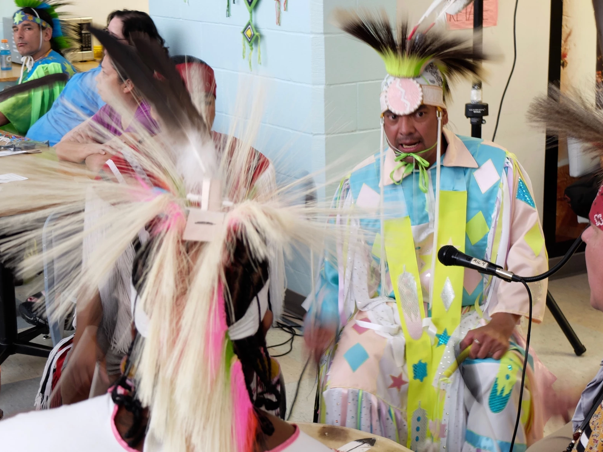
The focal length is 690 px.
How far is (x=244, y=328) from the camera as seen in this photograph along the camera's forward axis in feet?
3.12

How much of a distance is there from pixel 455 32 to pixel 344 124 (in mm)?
823

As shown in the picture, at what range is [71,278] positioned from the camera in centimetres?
98

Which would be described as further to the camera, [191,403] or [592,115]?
[592,115]

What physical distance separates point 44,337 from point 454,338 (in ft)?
7.56

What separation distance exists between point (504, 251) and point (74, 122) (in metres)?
2.25

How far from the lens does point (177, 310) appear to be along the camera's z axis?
0.90 m

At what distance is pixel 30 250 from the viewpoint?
1.18 metres

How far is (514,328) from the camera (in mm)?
1995

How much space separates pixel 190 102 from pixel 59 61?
11.8 ft

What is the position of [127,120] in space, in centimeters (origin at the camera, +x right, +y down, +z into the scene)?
(-25, -15, 101)

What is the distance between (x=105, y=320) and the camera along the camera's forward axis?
179cm

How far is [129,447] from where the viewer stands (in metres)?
0.94

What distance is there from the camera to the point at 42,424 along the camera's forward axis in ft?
3.07

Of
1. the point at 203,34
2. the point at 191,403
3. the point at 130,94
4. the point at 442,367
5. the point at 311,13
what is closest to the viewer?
the point at 191,403

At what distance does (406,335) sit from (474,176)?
0.53 meters

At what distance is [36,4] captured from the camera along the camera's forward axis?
4480mm

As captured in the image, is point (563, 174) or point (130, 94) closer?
point (130, 94)

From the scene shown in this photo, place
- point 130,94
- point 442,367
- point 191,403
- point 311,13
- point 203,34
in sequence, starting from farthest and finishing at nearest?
point 203,34 → point 311,13 → point 442,367 → point 130,94 → point 191,403

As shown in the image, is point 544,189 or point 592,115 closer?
point 592,115

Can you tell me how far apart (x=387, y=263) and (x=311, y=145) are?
4.02ft

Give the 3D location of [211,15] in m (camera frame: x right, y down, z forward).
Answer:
(-0.47, -1.11, 3.63)

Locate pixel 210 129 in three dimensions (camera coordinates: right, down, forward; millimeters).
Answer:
(-143, -152, 1087)
